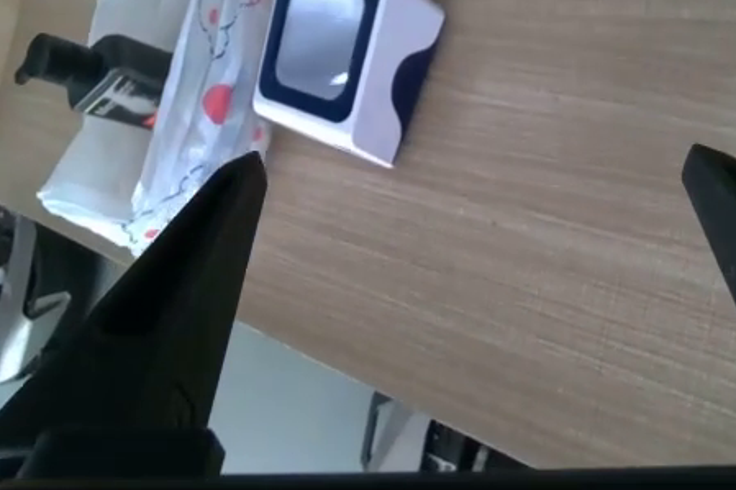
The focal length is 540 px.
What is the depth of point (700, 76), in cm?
25.7
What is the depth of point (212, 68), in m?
0.348
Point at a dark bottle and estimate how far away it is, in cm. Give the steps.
Position in the image: (110, 72)
Endpoints: (80, 112), (102, 38)
Span in pixels = √((102 - 80)² + (112 - 38)²) = 77 px
Real span ≈ 5.6 cm
Depth = focal length · real span / span in pixels = 540 · 5.6 / 77 = 39.3 cm
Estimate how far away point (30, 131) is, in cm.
56.8
